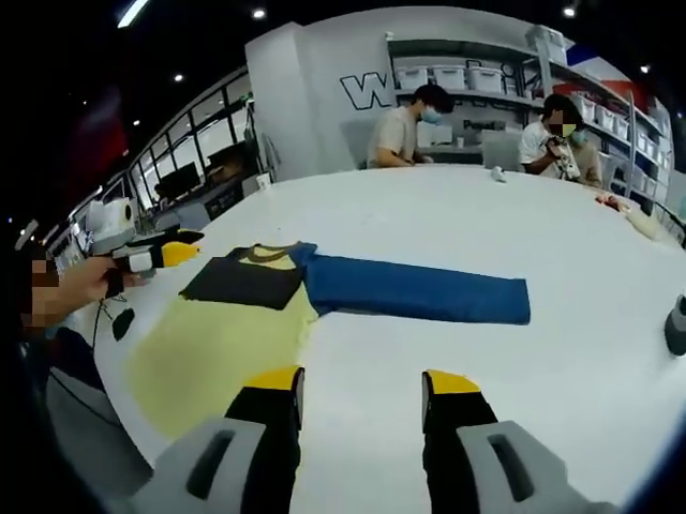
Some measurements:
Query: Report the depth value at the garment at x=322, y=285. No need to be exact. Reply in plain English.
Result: 14 in or so.
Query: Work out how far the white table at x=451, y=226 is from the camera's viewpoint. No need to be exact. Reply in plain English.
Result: Estimated at 18 in.
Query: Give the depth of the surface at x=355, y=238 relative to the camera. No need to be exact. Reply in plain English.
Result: I'd say 19 in.
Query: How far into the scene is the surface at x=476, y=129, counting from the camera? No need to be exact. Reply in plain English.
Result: Its depth is about 76 in.
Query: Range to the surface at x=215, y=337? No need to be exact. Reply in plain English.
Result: Approximately 12 in.
